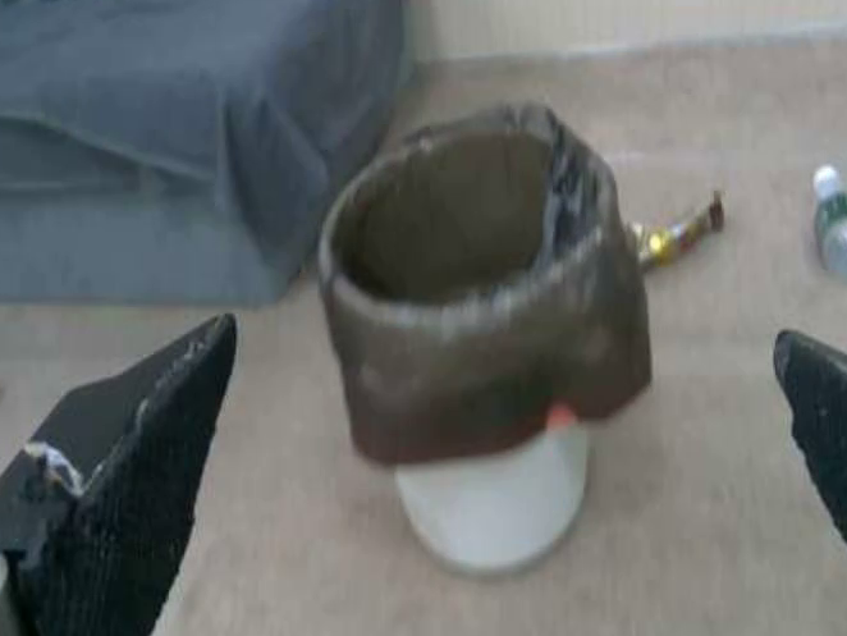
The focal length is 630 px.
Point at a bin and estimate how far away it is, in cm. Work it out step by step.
Location: (488, 370)
Edge pixels: (342, 373), (645, 308)
Size in pixels = √((645 − 342)² + (373 − 308)²) = 310 px
Physical size ≈ 25.1 cm
Depth = focal length × physical size ÷ size in pixels = 630 × 25.1 ÷ 310 = 51.0 cm
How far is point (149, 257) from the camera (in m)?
1.027
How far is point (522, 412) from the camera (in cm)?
51.0
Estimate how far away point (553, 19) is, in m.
1.410
